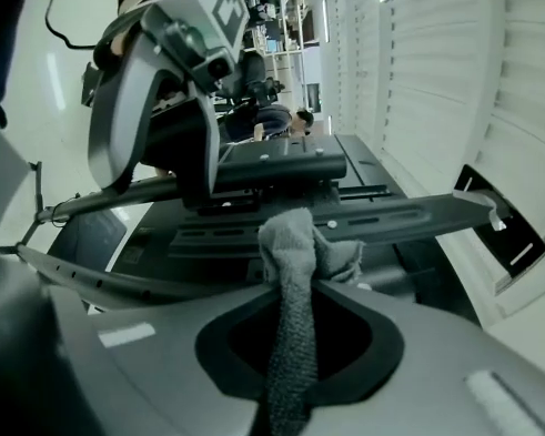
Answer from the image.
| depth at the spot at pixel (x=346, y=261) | 4in |
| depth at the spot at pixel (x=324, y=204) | 9in |
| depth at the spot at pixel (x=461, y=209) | 6in |
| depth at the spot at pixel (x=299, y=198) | 10in |
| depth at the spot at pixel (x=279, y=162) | 10in |
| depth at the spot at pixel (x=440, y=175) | 46in |
